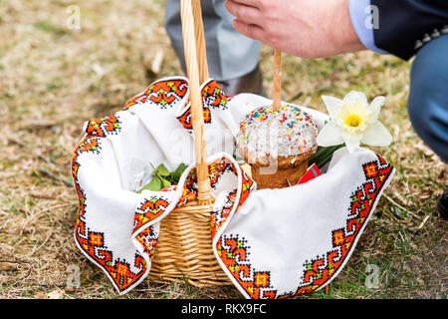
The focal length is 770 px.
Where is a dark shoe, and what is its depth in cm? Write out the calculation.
Position in the image: (244, 84)
Opposite edges: (221, 87), (262, 80)
Span in the image = √((262 - 221)² + (87 - 80)²) = 42 px
Real span ≈ 8.0 cm
Distance = focal length · real span / span in the image = 770 · 8.0 / 42 = 146.7 cm
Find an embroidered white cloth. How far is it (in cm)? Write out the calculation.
Position in the image: (239, 214)
Opposite edges: (72, 163), (364, 226)
Span in the image = √((364 - 72)² + (226 - 163)²) = 299 px
Real span ≈ 42.2 cm
Distance = focal length · real span / span in the image = 770 · 42.2 / 299 = 108.7 cm
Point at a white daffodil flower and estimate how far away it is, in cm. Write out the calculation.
Position in the image: (353, 123)
Opposite edges: (330, 121), (386, 129)
Span in the image = √((386 - 330)² + (129 - 121)²) = 57 px
Real span ≈ 8.0 cm
Distance = focal length · real span / span in the image = 770 · 8.0 / 57 = 108.1 cm
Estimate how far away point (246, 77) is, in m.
1.473
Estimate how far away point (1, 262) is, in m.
1.193
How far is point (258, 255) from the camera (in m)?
1.055
